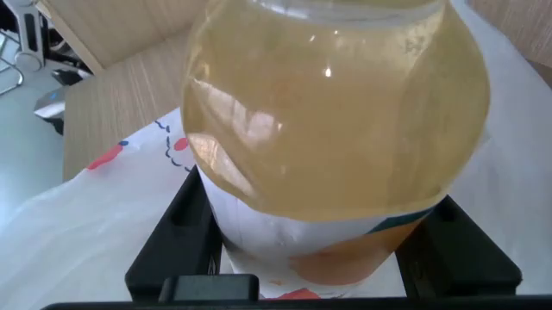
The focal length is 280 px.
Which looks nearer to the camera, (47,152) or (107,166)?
(107,166)

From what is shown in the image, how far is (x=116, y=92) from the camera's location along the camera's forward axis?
0.421m

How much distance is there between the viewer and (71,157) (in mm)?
343

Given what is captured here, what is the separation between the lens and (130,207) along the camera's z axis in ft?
0.553

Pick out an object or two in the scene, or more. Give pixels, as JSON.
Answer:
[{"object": "white label", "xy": [267, 231]}]

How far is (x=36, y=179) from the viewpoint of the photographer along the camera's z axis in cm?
132.5

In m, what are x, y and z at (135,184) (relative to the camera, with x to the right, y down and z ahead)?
(-0.084, 0.019, 0.169)

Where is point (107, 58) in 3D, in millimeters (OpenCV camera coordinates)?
(-289, -164, 481)

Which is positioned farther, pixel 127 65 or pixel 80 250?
pixel 127 65

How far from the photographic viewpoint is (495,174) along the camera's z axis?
151 mm

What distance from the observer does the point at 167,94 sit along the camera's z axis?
0.384 meters

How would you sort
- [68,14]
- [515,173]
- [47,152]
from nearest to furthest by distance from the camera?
[515,173], [68,14], [47,152]

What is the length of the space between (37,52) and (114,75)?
1226 mm

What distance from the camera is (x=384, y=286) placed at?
0.572ft

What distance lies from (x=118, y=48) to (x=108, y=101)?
0.412 feet

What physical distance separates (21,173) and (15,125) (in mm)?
496

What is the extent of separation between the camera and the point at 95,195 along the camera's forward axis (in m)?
0.157

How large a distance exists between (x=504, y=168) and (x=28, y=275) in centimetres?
26.6
